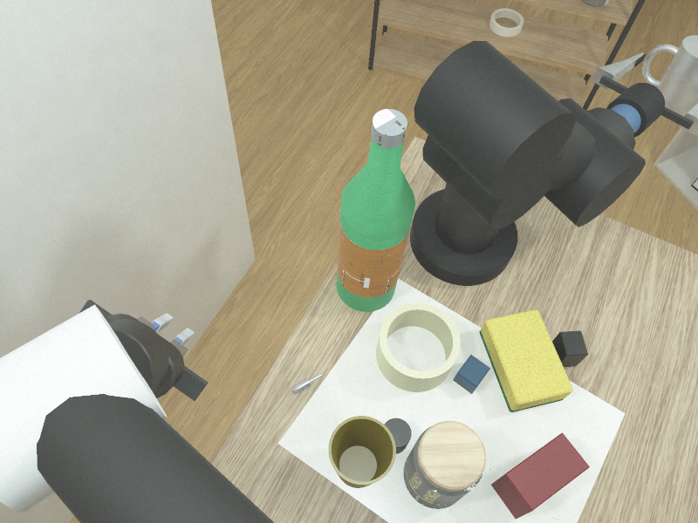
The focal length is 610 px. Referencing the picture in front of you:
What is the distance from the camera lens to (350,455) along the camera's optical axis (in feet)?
2.215

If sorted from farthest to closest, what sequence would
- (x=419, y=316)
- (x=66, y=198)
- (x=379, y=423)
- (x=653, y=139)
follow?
(x=653, y=139) > (x=66, y=198) > (x=419, y=316) > (x=379, y=423)

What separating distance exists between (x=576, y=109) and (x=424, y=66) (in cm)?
131.0

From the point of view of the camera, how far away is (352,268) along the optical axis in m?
0.687

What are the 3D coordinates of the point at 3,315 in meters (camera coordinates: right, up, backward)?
(-0.453, -0.072, -0.803)

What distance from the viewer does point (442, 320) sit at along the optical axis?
2.347 feet

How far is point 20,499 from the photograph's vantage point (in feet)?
1.215

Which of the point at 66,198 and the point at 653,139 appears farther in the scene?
the point at 653,139

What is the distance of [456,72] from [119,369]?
1.287 feet

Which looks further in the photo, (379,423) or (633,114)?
(633,114)

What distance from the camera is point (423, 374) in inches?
26.77

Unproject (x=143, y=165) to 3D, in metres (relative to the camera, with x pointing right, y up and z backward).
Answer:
(-0.317, 0.149, -0.944)

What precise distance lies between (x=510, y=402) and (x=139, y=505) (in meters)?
0.482

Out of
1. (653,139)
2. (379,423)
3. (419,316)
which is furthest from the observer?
(653,139)

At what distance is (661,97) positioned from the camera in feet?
2.614

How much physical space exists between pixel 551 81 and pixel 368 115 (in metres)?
0.603

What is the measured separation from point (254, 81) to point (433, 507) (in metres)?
1.550

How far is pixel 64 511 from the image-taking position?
1.210 meters

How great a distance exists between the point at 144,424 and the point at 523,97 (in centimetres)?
41.5

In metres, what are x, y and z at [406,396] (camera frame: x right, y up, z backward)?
(0.067, -0.158, -0.716)

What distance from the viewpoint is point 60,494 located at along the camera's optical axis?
13.90 inches

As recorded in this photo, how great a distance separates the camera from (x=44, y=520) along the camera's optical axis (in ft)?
3.775

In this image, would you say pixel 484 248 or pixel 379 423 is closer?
pixel 379 423
